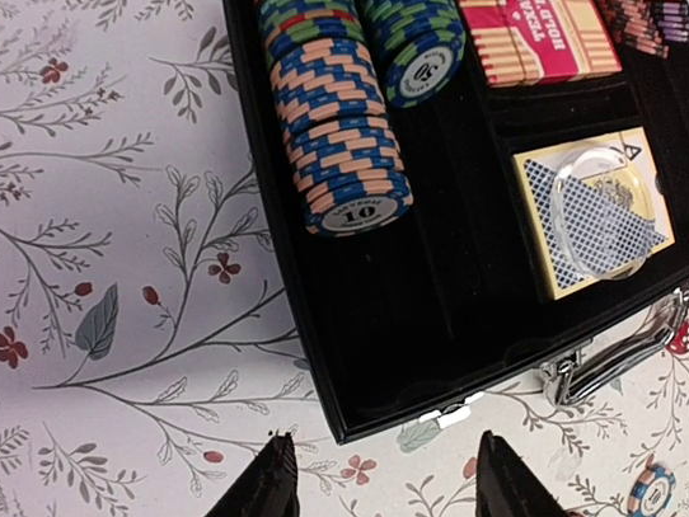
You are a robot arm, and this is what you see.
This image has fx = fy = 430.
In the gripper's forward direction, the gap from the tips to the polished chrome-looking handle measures 8 cm.
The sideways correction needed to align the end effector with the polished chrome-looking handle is 10 cm to the right.
